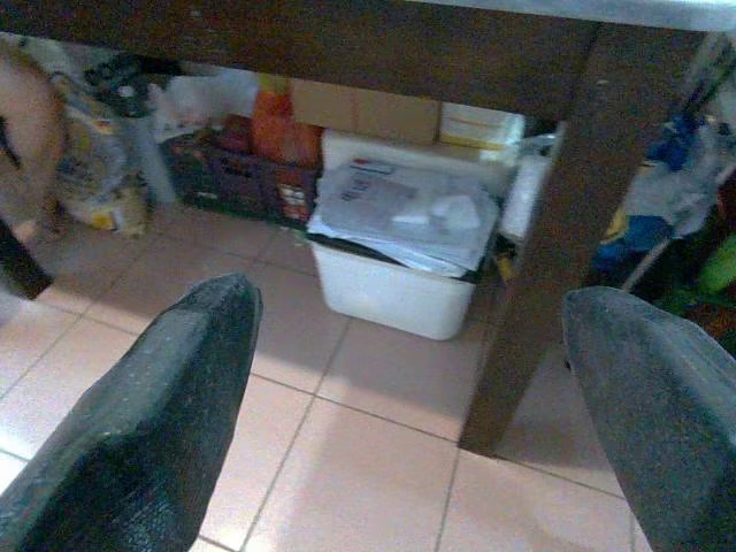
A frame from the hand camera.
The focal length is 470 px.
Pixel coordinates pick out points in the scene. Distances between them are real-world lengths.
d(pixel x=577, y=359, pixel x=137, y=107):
1.21 m
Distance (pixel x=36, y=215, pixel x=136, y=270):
0.29 m
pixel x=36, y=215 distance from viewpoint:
1.12 m
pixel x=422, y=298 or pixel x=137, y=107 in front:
Pixel x=422, y=298
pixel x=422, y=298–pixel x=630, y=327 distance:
0.78 m
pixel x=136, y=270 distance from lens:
1.10 m
